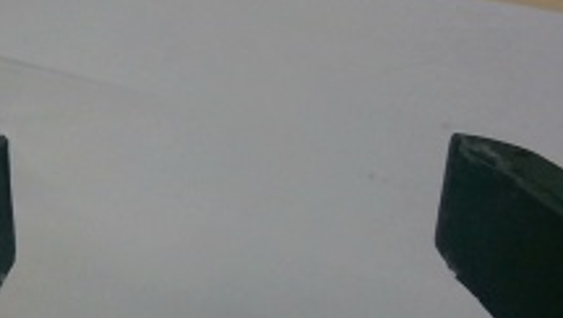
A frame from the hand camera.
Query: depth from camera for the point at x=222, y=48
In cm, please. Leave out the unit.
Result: 31.5
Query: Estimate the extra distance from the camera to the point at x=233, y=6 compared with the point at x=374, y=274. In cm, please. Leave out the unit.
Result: 11.6
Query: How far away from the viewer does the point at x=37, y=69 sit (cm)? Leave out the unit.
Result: 28.9
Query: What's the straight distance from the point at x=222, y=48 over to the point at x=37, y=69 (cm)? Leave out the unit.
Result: 10.3
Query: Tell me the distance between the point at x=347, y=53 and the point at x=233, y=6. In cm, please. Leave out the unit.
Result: 7.7
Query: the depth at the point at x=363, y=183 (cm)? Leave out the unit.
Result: 25.8
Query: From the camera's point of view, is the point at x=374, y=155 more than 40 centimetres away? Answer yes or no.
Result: no
